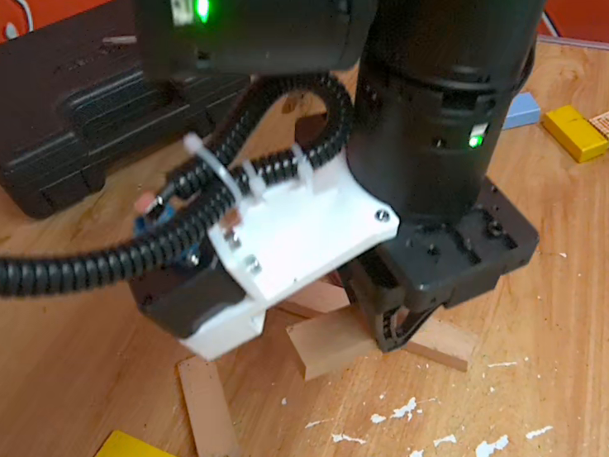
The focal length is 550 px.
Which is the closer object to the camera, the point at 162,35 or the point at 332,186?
the point at 162,35

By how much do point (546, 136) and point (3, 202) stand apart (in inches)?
20.19

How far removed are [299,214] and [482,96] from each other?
0.248 feet

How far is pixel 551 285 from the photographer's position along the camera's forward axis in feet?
1.341

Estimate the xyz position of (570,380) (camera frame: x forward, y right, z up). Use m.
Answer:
(0.356, 0.186, -0.099)

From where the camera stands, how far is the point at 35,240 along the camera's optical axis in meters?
0.528

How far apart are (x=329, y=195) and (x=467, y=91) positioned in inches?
2.46

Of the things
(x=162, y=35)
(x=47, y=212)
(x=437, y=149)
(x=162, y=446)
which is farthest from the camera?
(x=47, y=212)

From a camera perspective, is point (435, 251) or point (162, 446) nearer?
point (435, 251)

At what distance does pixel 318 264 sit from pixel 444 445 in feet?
0.670

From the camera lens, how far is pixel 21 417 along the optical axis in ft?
1.354

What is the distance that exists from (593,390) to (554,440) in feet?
0.153

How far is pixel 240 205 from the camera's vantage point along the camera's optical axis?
8.04 inches

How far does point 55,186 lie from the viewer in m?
0.524

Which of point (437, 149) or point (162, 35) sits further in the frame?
point (437, 149)

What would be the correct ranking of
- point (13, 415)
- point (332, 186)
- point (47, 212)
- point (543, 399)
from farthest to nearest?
point (47, 212)
point (13, 415)
point (543, 399)
point (332, 186)

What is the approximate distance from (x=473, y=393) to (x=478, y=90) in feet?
0.801

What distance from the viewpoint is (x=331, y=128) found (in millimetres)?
210

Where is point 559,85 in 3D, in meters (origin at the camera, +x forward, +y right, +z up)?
(0.566, 0.272, 0.141)

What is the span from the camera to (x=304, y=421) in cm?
37.2

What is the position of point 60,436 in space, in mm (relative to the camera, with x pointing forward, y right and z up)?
(398, -161, -134)

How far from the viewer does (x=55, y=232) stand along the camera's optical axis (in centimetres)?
53.0

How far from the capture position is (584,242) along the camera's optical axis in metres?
0.430
